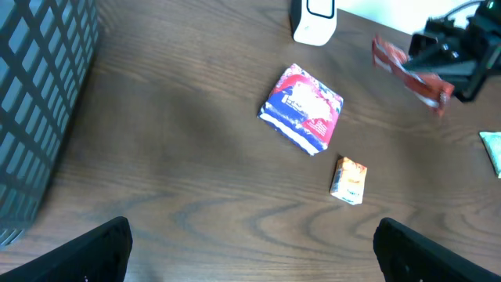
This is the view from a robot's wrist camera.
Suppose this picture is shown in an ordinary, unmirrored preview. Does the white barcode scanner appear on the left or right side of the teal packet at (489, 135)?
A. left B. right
A
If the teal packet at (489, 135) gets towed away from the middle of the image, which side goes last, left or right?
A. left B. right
A
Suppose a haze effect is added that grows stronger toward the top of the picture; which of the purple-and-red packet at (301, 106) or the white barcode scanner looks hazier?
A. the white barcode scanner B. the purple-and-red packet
A
